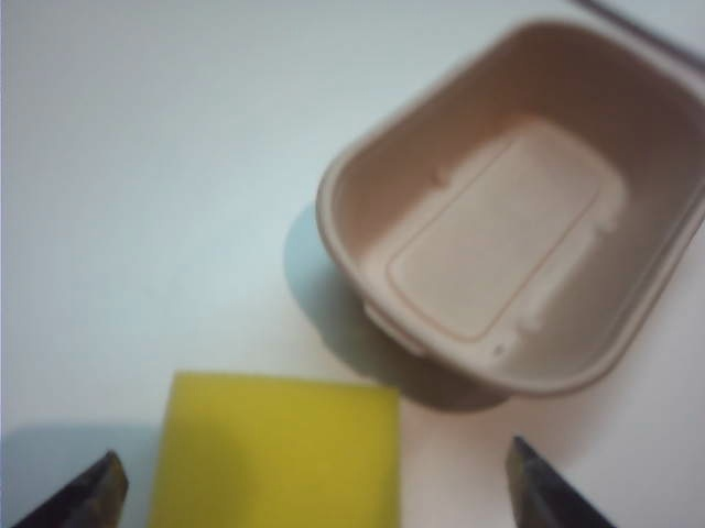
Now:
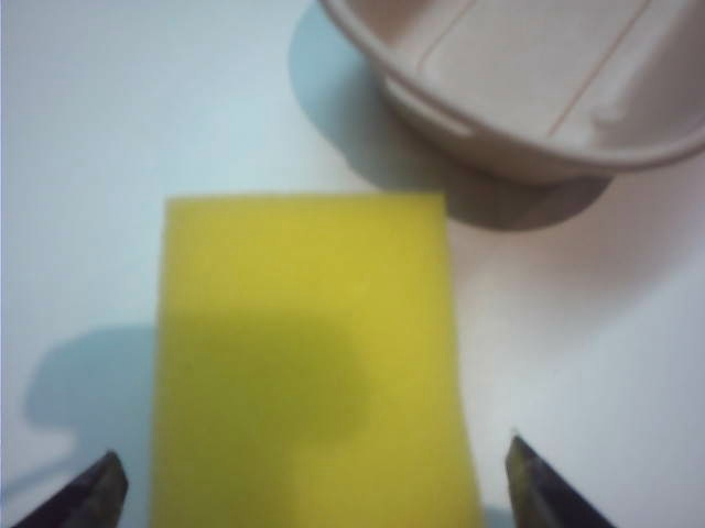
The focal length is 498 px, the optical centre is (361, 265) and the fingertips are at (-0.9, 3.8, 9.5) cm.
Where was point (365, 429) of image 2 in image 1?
out of view
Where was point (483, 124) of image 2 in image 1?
[432, 349]
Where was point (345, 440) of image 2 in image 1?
out of view
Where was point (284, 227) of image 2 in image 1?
[273, 403]
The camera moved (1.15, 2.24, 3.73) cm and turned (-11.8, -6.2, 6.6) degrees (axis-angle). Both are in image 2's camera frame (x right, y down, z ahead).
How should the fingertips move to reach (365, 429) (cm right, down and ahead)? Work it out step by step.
Same point in image 1: out of view, so can't triangulate
Estimated depth ≈ 10.9 cm
Right of the camera = (x − centre x) × depth ÷ focal length = (365 − 361) × 10.9 ÷ 498 = 0.1 cm
Down from the camera = (y − centre y) × depth ÷ focal length = (429 − 265) × 10.9 ÷ 498 = 3.6 cm
Offset = (right, down, depth) − fingertips = (0.1, 3.6, 10.9) − (-0.9, 3.8, 9.5) = (1.0, -0.2, 1.4) cm
Would the fingertips close on that exact spot? maybe
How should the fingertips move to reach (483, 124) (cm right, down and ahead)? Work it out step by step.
Same point in image 1: (432, 349)
Lens distortion: small
Corrected for the turn = (432, 349) rotated by (11.8, 6.2, -6.6) degrees = (490, 235)
Shift in y = 235 − 124 = 111 px
Pixels from centre = 235 − 265 = -30 px
Depth = (focal length × move down − pixels from centre × move ahead) ÷ shift = (498 × 2.24 − (-30) × 3.73) ÷ 111 = (1115.52 − (-111.9)) ÷ 111 = 1227.42 ÷ 111 = 11.1 cm
Right of the camera = (x − centre x) × depth ÷ focal length = (483 − 361) × 11.1 ÷ 498 = 2.7 cm
Down from the camera = (y − centre y) × depth ÷ focal length = (124 − 265) × 11.1 ÷ 498 = -3.1 cm
Offset = (right, down, depth) − fingertips = (2.7, -3.1, 11.1) − (-0.9, 3.8, 9.5) = (3.6, -6.9, 1.6) cm
Would the fingertips close on that exact spot? no
